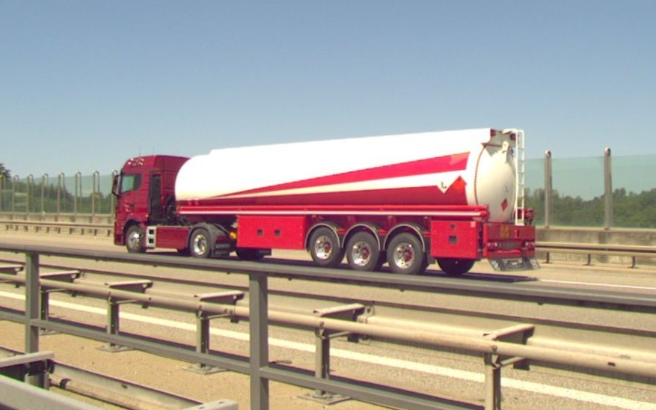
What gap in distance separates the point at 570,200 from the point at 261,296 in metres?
6.96

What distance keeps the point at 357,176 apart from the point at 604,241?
605cm

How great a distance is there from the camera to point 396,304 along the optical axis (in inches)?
484

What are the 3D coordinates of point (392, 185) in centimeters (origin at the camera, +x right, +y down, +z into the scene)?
(157, -48, 1817)

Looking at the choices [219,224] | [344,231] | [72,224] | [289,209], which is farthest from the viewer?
[72,224]

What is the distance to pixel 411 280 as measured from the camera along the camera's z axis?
59.7ft

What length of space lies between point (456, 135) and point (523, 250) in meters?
3.25

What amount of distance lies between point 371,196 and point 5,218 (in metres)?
39.0

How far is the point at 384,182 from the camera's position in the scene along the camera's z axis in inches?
721

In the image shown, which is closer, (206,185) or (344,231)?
(344,231)

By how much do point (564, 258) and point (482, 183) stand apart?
2.42 metres

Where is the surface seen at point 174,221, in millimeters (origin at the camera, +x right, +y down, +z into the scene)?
(-4887, 490, 23754)

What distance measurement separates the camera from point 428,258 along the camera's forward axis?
57.2ft

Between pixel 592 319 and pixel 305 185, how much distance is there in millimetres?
10421

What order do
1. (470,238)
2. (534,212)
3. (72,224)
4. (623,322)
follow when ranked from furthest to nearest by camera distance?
(72,224)
(470,238)
(534,212)
(623,322)

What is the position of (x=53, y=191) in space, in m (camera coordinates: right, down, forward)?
(-16.98, -0.85, 46.18)

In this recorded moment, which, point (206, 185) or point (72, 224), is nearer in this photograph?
point (206, 185)

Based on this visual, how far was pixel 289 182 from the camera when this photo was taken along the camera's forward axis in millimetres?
20583

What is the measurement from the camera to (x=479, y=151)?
16902 millimetres

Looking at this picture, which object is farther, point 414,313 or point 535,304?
point 535,304

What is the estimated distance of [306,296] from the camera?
13.5 meters

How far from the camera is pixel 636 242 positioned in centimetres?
2259

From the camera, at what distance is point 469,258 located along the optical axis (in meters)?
16.7
